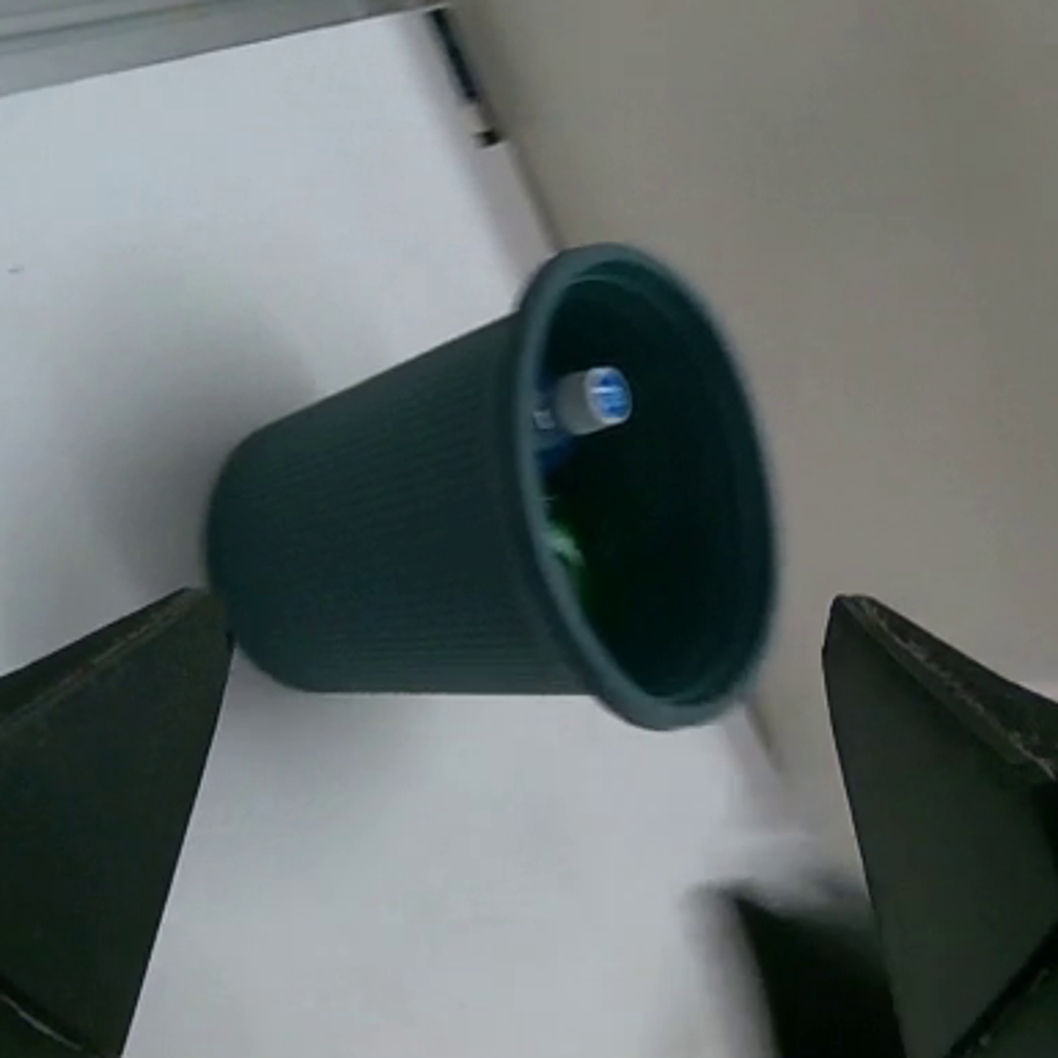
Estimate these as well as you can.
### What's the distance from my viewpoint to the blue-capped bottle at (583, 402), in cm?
53.6 cm

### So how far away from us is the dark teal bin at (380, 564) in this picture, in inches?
19.1 in

